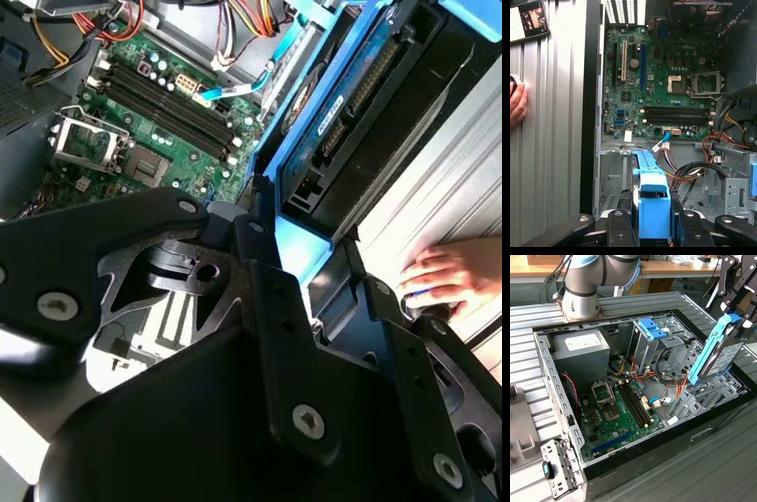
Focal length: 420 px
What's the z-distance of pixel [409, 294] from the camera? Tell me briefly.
53 centimeters or so.
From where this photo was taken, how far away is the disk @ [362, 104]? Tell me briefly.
About 13 centimeters from the camera.
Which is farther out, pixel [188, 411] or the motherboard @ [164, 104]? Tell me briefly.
Probably the motherboard @ [164, 104].
